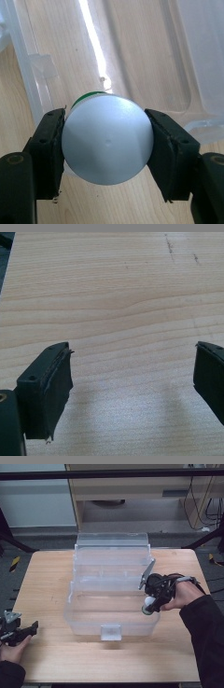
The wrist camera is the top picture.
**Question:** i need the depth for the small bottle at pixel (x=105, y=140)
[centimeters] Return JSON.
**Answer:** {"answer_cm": 8.8}

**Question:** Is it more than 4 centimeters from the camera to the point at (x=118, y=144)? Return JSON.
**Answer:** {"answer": true}

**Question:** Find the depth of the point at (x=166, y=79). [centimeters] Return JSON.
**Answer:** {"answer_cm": 27.0}

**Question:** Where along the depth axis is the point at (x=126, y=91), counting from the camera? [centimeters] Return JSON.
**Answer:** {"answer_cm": 25.9}

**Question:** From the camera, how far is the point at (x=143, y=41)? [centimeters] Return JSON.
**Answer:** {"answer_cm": 26.2}

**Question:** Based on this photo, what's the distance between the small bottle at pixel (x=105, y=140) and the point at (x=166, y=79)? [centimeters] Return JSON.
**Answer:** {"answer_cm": 20.3}

